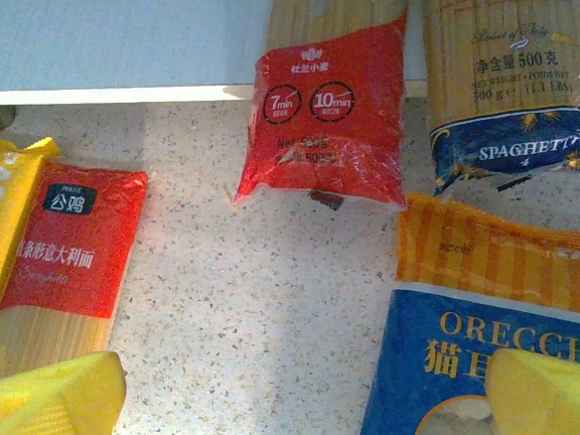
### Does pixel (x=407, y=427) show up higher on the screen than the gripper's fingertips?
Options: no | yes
no

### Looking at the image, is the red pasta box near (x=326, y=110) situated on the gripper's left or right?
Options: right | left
right

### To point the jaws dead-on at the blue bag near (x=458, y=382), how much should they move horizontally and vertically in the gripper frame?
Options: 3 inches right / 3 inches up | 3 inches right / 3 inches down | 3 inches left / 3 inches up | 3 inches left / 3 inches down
3 inches right / 3 inches down

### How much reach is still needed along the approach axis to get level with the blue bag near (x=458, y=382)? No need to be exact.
3 inches.

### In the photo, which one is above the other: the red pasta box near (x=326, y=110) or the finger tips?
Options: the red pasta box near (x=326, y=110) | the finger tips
the red pasta box near (x=326, y=110)

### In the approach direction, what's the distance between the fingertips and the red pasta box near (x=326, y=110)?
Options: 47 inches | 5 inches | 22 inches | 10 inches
5 inches

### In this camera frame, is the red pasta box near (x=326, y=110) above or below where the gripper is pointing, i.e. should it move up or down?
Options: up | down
up

